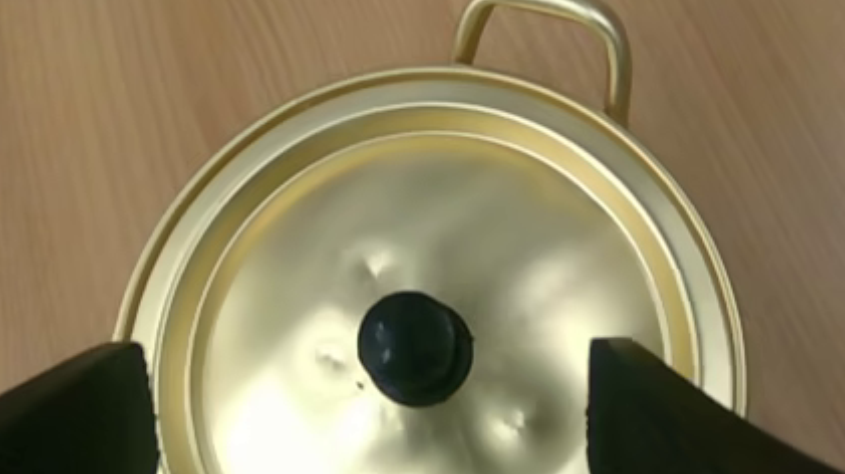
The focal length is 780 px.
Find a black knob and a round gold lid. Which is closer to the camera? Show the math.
Black knob: pixel (414, 350), depth: about 18.5 cm
Round gold lid: pixel (490, 244), depth: about 22.3 cm
Comparison: 18.5 < 22.3
Closer to the camera: black knob
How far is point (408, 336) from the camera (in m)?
0.185
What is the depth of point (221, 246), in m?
0.228
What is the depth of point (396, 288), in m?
0.216
